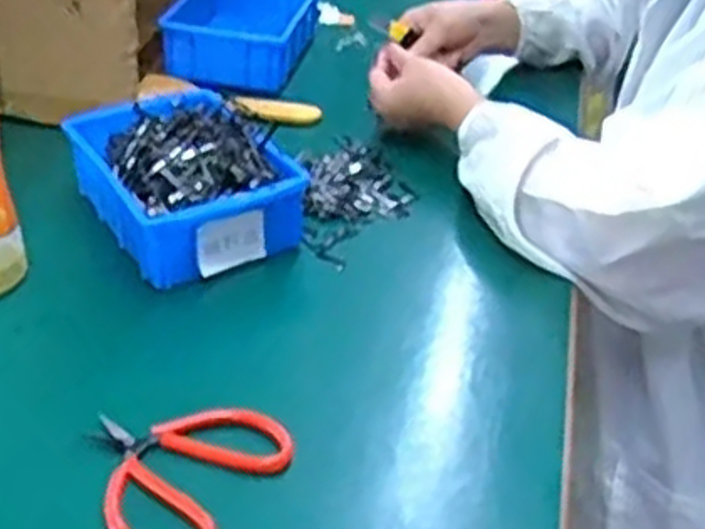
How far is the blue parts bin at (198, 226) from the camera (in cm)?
85.2
